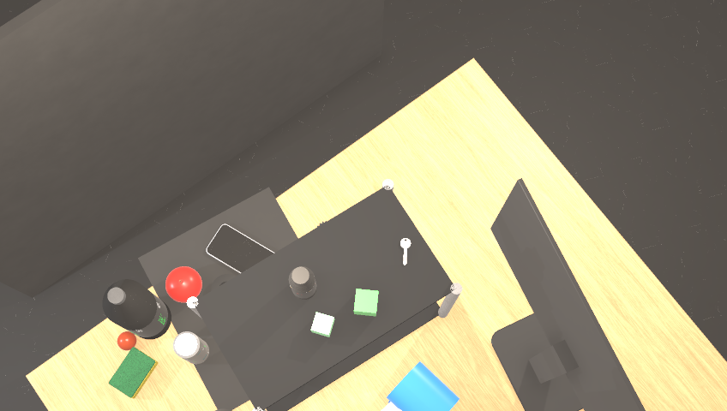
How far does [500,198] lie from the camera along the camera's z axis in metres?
2.172

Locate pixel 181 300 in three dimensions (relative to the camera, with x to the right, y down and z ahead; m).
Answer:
(-0.380, 0.199, 2.065)

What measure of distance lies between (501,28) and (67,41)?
1.536 m

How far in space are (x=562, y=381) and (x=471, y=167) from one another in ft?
1.645

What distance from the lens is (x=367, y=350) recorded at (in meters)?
2.075

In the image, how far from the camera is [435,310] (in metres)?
2.097

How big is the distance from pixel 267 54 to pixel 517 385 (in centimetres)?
98.4

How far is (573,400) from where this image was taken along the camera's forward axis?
2.054m

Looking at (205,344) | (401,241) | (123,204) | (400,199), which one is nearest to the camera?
(401,241)

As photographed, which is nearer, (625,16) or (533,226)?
(533,226)

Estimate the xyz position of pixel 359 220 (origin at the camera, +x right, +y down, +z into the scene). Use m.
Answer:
(-0.007, 0.028, 1.837)

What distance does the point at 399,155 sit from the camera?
2195 mm

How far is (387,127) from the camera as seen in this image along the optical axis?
7.257 ft

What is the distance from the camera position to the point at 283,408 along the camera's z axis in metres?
2.045

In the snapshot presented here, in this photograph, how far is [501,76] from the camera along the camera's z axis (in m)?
2.923

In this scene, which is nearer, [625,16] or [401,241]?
[401,241]

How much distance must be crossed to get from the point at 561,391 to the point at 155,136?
1.111 metres
